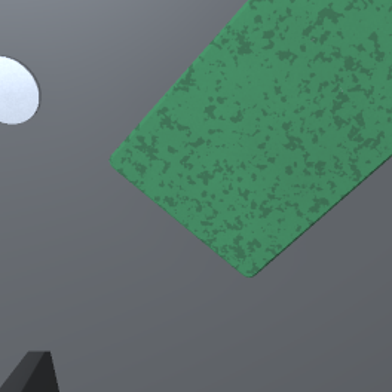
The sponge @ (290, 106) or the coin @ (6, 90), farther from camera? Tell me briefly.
Looking at the sponge @ (290, 106) and the coin @ (6, 90), the one further back is the coin.
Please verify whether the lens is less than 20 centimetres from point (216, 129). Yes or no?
yes
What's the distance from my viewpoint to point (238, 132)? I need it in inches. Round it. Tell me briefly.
Measured from the camera, point (238, 132) is 6 inches away.
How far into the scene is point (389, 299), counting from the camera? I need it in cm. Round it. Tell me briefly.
Measured from the camera, point (389, 299) is 22 centimetres away.
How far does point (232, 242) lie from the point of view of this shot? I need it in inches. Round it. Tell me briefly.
The distance between the lens and point (232, 242) is 7 inches.
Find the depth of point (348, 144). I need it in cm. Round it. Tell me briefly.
Point (348, 144) lies at roughly 16 centimetres from the camera.
